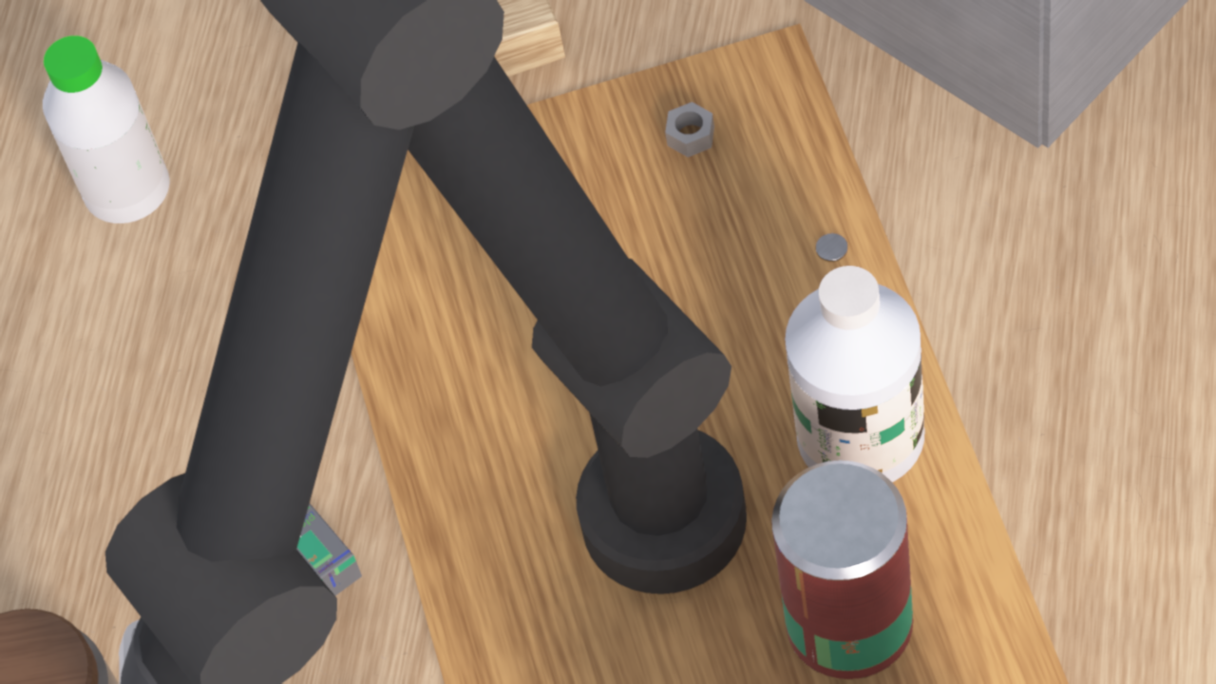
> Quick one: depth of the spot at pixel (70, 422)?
1.73 m, roughly.
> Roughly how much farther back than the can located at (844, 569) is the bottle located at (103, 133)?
0.23 m.
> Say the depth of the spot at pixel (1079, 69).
The camera is 1.72 m from the spot at pixel (1079, 69).
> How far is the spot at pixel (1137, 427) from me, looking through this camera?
Roughly 1.65 m from the viewpoint.
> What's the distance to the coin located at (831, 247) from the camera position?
Depth: 1.73 m.
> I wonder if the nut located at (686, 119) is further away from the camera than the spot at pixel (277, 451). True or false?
True.
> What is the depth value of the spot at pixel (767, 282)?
Approximately 1.72 m.
